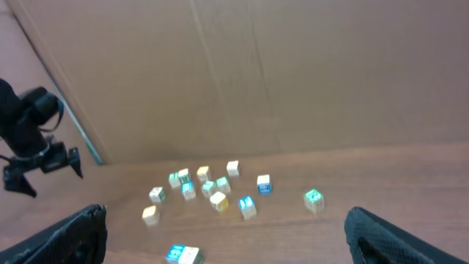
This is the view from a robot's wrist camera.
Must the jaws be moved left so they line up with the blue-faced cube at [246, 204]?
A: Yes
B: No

B

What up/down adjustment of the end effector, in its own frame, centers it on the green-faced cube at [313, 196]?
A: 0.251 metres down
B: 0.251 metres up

A

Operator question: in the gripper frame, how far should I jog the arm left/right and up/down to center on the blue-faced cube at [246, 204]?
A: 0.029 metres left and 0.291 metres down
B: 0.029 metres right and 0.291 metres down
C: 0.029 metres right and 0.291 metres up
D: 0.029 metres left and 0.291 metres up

B

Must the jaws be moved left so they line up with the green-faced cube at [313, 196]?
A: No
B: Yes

A

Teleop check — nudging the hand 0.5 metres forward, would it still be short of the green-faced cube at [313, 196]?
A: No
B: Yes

A

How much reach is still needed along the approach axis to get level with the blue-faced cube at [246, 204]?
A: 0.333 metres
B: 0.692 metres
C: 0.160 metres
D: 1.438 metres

A

